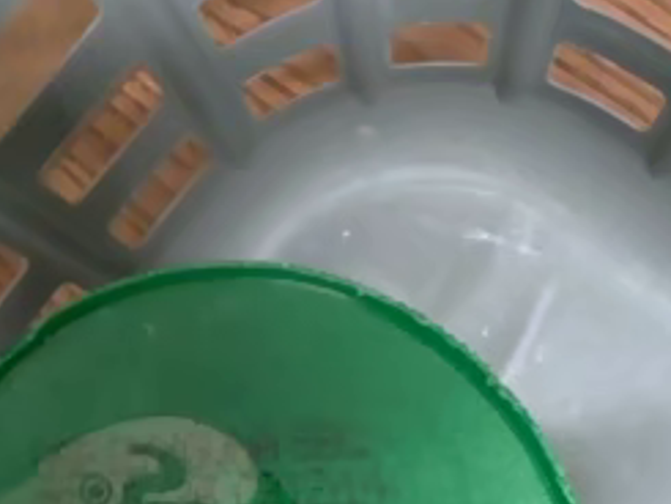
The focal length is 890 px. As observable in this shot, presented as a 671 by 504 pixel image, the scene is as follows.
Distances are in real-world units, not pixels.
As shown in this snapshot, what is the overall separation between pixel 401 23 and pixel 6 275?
7.0 centimetres

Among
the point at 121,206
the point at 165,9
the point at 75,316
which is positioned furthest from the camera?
the point at 121,206

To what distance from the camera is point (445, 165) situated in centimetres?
16.6

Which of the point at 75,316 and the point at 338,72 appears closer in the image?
the point at 75,316

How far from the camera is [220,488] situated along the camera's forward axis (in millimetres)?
78

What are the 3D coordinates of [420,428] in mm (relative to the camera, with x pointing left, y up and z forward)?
(-8, -16, 78)

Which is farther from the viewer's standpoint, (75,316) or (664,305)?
(664,305)

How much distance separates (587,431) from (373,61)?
74mm

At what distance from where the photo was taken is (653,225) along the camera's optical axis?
0.156 meters

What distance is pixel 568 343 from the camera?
160mm

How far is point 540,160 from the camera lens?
0.161 meters

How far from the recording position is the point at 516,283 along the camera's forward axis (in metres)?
0.163

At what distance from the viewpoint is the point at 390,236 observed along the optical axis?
16.6 centimetres

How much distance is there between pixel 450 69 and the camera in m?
0.155

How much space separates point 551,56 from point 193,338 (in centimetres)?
8.7

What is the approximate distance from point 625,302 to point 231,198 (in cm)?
7.3

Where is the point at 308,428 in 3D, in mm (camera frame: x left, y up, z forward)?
(2, -16, 79)

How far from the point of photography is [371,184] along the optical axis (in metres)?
0.168

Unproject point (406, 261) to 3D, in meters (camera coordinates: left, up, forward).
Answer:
(-0.013, -0.002, 0.165)

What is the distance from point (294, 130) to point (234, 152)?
0.48 inches

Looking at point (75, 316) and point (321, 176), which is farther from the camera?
point (321, 176)

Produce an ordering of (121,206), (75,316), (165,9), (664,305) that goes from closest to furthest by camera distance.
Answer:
(75,316) < (165,9) < (121,206) < (664,305)
